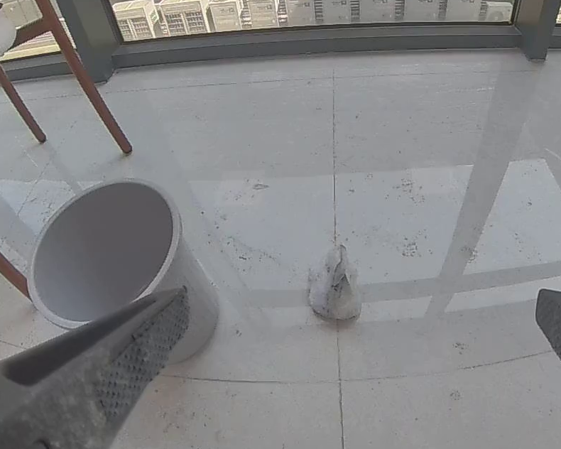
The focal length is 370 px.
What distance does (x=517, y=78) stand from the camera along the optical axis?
0.863 m

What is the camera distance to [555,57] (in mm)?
882

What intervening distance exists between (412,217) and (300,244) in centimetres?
22.8

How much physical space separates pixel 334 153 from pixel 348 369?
1.546 ft

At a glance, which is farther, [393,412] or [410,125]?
[410,125]

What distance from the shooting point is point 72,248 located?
1.849 feet

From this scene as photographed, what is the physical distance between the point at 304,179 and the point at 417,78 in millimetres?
475

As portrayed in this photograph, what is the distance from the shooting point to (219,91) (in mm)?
1047

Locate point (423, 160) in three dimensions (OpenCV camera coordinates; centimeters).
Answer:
(32.0, -13.5, 77.5)

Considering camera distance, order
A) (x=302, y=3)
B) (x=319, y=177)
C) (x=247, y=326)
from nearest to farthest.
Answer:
(x=247, y=326)
(x=319, y=177)
(x=302, y=3)

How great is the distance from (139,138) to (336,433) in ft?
2.735

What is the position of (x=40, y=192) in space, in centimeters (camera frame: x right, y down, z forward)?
(-63.7, -4.9, 92.2)

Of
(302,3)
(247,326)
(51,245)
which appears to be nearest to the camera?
(51,245)

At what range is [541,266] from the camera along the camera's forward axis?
1.911ft

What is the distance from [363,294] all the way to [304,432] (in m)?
0.242

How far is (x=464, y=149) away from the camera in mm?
767

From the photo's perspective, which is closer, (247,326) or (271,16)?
(247,326)

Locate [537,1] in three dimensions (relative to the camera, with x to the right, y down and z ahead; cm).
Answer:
(75.2, -63.2, 76.7)

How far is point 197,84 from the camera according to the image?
108.8cm

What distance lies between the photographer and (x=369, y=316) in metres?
0.620

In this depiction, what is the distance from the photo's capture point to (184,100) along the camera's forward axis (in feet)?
3.438

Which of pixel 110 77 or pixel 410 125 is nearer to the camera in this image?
pixel 410 125

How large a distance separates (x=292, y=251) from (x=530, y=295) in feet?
1.450
